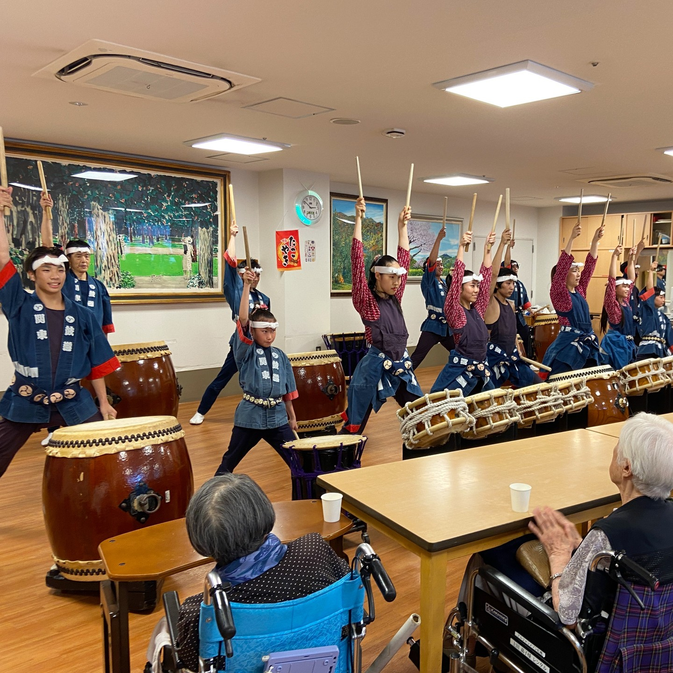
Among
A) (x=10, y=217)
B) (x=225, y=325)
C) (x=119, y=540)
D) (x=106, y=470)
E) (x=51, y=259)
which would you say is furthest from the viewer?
(x=225, y=325)

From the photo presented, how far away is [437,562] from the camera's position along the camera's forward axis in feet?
5.30

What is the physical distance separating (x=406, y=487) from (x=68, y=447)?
1313 millimetres

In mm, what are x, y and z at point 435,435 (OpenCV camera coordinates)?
(427, 425, 2801)

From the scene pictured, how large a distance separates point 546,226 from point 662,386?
7.03 m

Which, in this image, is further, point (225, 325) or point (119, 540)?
point (225, 325)

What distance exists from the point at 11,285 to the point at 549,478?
2.50 m

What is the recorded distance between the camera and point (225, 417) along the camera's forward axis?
6.10 metres

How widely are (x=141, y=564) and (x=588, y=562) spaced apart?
1.15m

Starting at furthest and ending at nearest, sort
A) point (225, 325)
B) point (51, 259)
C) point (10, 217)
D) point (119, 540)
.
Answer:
point (225, 325)
point (10, 217)
point (51, 259)
point (119, 540)

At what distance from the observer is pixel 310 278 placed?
23.8ft

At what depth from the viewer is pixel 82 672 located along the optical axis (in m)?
2.13

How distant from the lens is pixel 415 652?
202 cm

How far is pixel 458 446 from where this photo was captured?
337 cm

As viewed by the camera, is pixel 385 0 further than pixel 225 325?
No

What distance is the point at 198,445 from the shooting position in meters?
5.02

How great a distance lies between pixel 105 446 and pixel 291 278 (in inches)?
187

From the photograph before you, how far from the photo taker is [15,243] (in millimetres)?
5430

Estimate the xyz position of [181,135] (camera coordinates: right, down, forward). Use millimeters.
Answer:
(-1225, -1591, 5156)

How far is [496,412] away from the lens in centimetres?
293

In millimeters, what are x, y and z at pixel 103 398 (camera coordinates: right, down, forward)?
(-1170, 314, 3281)

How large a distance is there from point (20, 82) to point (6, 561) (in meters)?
2.59
